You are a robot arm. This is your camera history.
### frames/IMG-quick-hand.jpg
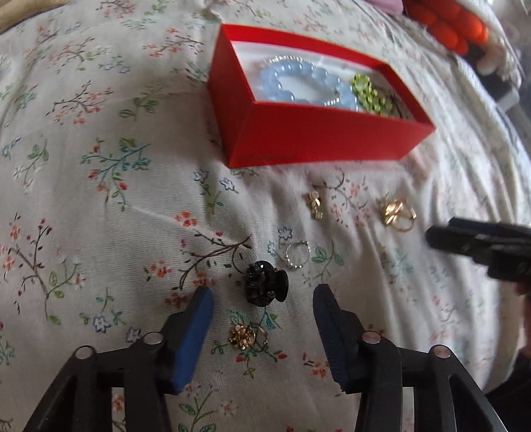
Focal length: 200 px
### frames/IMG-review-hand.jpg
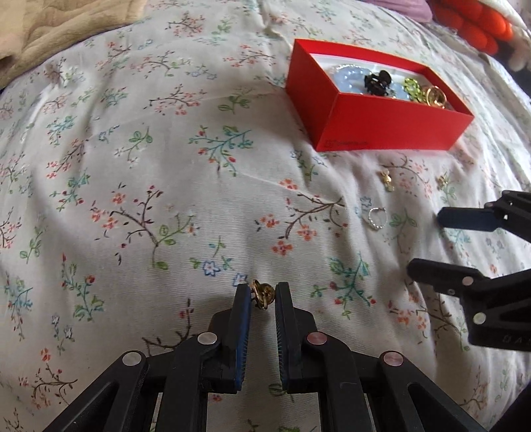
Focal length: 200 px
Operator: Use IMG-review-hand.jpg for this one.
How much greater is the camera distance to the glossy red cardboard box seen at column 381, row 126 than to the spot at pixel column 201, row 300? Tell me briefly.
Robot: by 1.6 inches
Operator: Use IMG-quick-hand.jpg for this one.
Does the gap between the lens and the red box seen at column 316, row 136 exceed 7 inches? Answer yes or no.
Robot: no
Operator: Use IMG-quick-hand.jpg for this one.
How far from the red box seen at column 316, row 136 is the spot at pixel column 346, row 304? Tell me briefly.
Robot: About 4.2 inches.
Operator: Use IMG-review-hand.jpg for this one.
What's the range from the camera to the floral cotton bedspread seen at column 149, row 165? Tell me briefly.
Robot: I'd say 6.2 inches.
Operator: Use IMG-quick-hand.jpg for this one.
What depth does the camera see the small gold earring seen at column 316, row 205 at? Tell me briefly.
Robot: 6.3 inches, roughly.
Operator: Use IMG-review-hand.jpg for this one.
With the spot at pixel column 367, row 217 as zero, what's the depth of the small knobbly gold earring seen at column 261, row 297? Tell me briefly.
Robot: Looks like -1.5 inches.
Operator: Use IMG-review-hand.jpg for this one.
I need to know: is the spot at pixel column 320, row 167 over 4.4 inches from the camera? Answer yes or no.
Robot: yes
